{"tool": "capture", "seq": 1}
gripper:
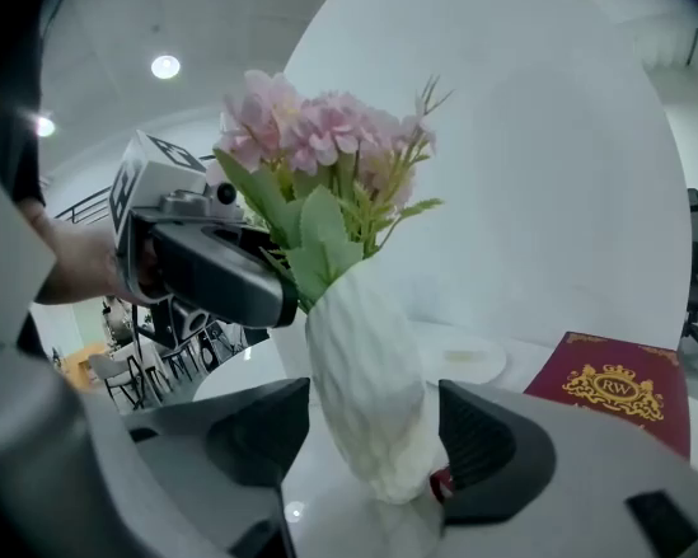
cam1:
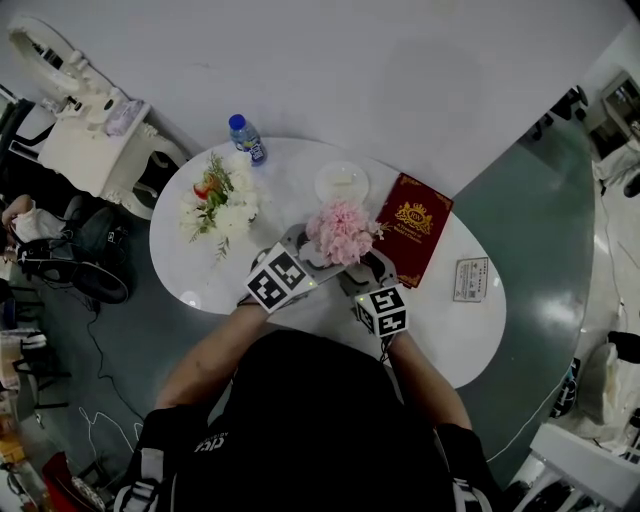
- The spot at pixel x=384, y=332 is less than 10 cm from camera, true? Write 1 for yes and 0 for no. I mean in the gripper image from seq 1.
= 1
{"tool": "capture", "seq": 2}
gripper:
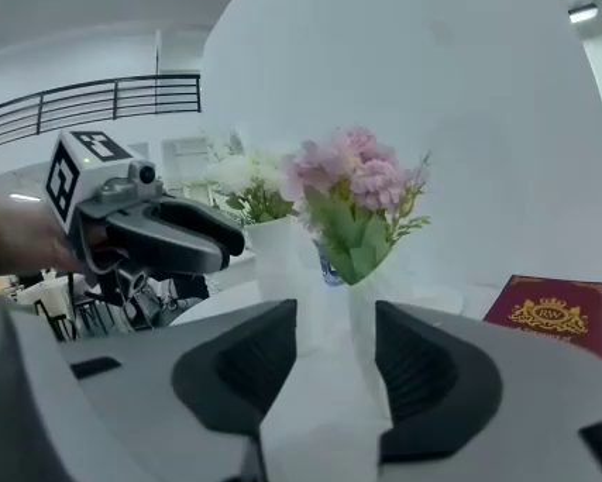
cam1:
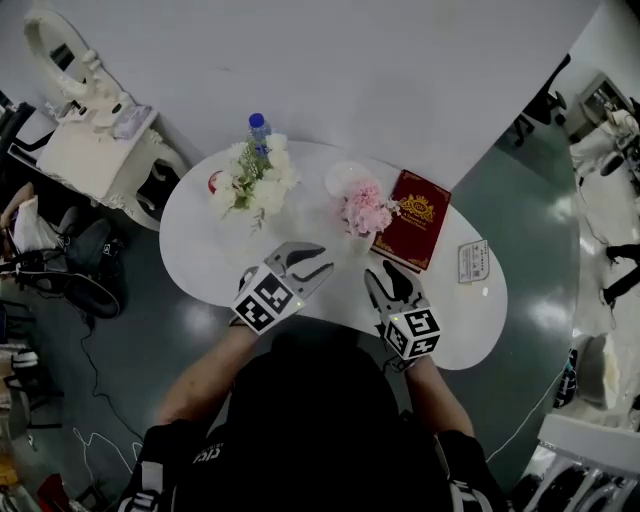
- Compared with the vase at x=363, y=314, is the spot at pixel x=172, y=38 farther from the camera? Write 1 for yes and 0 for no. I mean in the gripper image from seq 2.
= 1
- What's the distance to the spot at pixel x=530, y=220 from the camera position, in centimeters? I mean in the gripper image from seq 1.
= 21.9
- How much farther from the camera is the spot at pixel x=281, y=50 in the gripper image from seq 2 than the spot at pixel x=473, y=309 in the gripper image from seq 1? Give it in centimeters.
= 37.5
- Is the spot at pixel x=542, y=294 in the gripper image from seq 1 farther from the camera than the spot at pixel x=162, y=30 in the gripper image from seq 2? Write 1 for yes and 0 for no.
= 0
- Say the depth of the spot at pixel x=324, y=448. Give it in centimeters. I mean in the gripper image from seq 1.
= 18.9
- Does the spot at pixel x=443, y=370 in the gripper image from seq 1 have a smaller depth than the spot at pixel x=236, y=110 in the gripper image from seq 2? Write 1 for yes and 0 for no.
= 1
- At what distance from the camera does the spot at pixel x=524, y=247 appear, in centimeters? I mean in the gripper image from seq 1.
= 23.8
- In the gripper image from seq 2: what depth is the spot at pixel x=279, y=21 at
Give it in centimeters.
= 68.0
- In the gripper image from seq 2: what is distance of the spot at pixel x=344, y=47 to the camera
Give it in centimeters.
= 45.5
